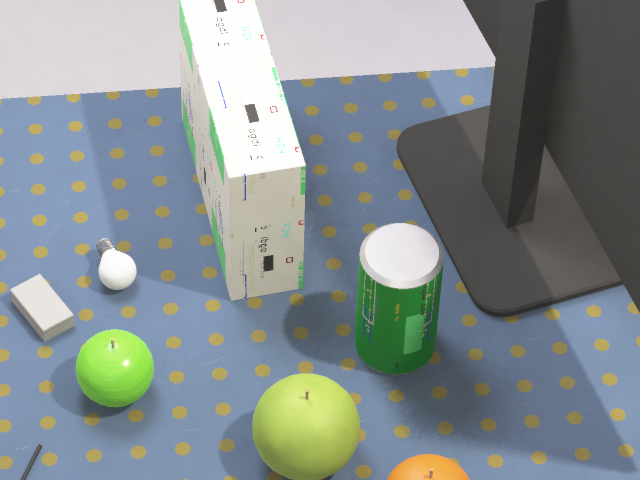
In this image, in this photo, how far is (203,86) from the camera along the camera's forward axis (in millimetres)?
1874

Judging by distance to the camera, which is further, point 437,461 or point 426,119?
point 426,119

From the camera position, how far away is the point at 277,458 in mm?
1782

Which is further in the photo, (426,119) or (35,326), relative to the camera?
(426,119)

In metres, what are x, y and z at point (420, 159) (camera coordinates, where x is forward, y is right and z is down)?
(2.025, 0.088, -0.070)

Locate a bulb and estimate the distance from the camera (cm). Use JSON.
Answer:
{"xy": [115, 266], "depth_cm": 191.8}

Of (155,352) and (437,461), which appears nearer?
(437,461)

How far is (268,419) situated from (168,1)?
1553 mm

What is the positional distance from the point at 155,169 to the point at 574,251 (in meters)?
0.37

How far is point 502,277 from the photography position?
1945 millimetres

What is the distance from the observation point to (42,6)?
127.56 inches

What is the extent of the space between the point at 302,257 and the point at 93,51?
1.34m

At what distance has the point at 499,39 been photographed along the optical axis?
1.87 meters

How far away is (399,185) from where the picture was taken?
2.02 metres

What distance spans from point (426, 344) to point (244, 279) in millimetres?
163

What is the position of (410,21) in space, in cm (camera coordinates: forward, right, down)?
(323.6, 12.6, -30.4)

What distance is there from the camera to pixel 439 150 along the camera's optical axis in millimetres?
2032

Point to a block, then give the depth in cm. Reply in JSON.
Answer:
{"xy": [42, 307], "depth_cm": 190.7}

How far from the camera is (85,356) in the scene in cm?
183.5
